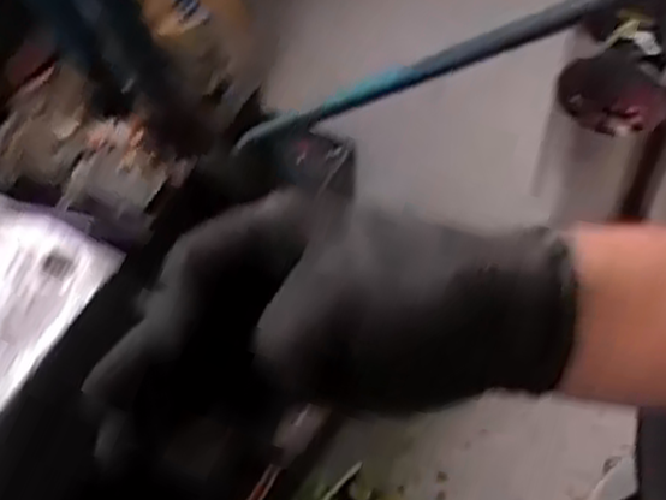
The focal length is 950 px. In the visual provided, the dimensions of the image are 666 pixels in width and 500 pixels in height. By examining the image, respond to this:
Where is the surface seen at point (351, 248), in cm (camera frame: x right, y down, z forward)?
(0.7, 0.0, 34.0)

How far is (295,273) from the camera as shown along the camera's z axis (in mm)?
333

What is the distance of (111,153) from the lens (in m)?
0.704

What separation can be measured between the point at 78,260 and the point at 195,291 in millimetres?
227

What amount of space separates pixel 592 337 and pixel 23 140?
1.574ft

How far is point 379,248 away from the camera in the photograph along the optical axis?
1.123 feet

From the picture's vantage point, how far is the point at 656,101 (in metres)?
1.076

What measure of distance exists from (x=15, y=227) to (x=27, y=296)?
0.044m

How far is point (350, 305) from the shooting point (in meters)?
0.335

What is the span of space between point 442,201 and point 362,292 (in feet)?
3.006

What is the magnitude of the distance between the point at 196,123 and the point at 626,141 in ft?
1.716

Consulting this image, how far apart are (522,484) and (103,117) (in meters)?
0.505

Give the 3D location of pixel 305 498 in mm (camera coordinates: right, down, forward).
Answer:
(-27, 243, 917)

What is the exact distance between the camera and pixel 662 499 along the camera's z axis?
0.489m

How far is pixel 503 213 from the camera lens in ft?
4.117

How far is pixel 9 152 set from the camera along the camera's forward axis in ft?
2.310

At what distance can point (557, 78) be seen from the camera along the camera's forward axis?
41.56 inches

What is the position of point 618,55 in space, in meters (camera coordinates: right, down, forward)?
(0.303, -0.205, 1.019)

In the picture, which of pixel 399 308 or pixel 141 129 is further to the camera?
pixel 141 129
